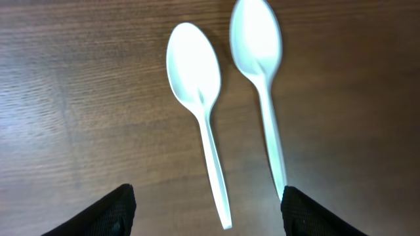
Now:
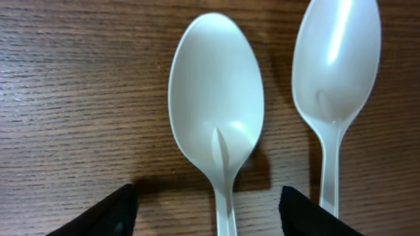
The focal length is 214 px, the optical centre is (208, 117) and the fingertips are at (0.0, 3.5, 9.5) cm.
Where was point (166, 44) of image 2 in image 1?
[163, 42]
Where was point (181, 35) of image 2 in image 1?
[170, 36]
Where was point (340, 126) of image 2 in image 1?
[266, 76]
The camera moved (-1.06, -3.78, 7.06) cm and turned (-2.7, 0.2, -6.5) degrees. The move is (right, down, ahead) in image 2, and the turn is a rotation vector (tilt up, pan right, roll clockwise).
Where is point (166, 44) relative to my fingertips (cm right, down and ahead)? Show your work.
Same point in image 1: (163, 42)
Lens distortion: small
Corrected for the turn = (163, 42) rotated by (2.7, -0.2, 6.5) degrees = (171, 26)
Parallax in y = 26 - 44 = -18 px
Pixels from centre = 26 - 117 = -91 px
Depth = (focal length * move down - pixels from centre * move ahead) / parallax = (214 * (-3.78) - (-91) * 7.06) / (-18) = (-808.92 - (-642.46)) / (-18) = -166.46 / (-18) = 9.2 cm
Right of the camera = (x - centre x) * depth / focal length = (166 - 208) * 9.2 / 214 = -1.8 cm
Down from the camera = (y - centre y) * depth / focal length = (44 - 117) * 9.2 / 214 = -3.1 cm
Offset = (right, down, depth) - fingertips = (-1.8, -3.1, 9.2) - (0.0, 3.5, 9.5) = (-1.8, -6.6, -0.3) cm
Between the fingers? no
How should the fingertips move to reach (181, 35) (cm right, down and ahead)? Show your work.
Same point in image 1: (170, 36)
Lens distortion: small
Corrected for the turn = (170, 36) rotated by (2.7, -0.2, 6.5) degrees = (179, 20)
Parallax in y = 20 - 35 = -15 px
Pixels from centre = 20 - 117 = -97 px
Depth = (focal length * move down - pixels from centre * move ahead) / parallax = (214 * (-3.78) - (-97) * 7.06) / (-15) = (-808.92 - (-684.82)) / (-15) = -124.1 / (-15) = 8.3 cm
Right of the camera = (x - centre x) * depth / focal length = (181 - 208) * 8.3 / 214 = -1.0 cm
Down from the camera = (y - centre y) * depth / focal length = (35 - 117) * 8.3 / 214 = -3.2 cm
Offset = (right, down, depth) - fingertips = (-1.0, -3.2, 8.3) - (0.0, 3.5, 9.5) = (-1.0, -6.7, -1.2) cm
Between the fingers? no
